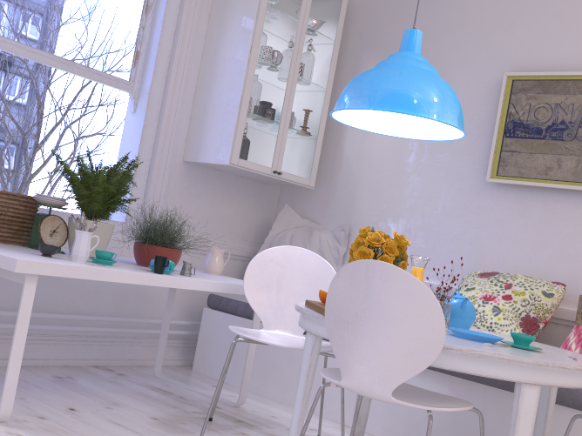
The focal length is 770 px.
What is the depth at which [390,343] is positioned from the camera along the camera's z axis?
2.31m

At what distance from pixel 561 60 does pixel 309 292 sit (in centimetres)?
198

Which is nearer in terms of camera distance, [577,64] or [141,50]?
[577,64]

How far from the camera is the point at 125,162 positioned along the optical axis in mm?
3567

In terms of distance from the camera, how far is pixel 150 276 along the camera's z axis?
3.24 metres

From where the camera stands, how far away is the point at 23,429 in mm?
2826

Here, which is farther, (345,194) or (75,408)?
(345,194)

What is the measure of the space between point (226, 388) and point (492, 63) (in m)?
2.41

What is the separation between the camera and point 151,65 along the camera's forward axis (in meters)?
4.48

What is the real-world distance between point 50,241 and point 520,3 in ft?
9.60

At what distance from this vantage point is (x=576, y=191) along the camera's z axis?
13.5 ft

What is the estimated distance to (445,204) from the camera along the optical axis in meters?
4.58

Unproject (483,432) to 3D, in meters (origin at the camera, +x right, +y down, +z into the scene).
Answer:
(0.62, 0.69, 2.50)

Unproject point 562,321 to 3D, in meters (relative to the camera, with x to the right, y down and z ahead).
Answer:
(1.41, 0.54, 4.05)

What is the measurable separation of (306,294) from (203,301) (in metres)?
1.54

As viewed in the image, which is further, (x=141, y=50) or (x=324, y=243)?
(x=324, y=243)

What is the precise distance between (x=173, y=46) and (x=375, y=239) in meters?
2.21

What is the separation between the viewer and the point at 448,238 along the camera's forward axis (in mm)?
4536

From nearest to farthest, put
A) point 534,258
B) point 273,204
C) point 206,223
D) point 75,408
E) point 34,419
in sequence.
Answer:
1. point 34,419
2. point 75,408
3. point 534,258
4. point 206,223
5. point 273,204

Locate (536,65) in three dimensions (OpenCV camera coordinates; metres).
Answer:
(1.37, -0.85, 4.35)

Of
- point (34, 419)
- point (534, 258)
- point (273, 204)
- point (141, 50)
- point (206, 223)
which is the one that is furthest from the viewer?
point (273, 204)

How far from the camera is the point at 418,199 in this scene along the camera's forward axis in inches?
185

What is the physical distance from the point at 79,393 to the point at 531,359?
6.86 feet
